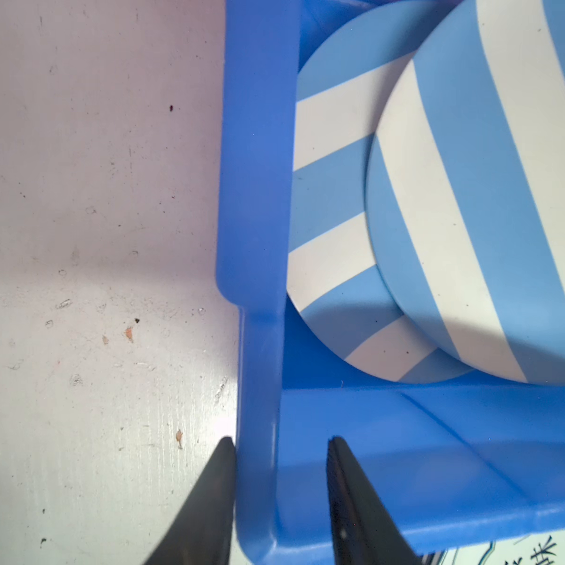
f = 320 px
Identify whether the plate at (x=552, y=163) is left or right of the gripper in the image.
right

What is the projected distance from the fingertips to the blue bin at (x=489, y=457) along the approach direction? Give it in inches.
1.3

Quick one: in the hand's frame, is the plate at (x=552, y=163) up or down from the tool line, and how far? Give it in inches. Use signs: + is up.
+2.6

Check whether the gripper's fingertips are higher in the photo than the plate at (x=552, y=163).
no

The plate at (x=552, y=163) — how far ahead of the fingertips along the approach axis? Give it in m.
0.099

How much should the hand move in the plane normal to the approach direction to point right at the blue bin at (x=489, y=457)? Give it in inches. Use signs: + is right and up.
(+3.8, -1.8)

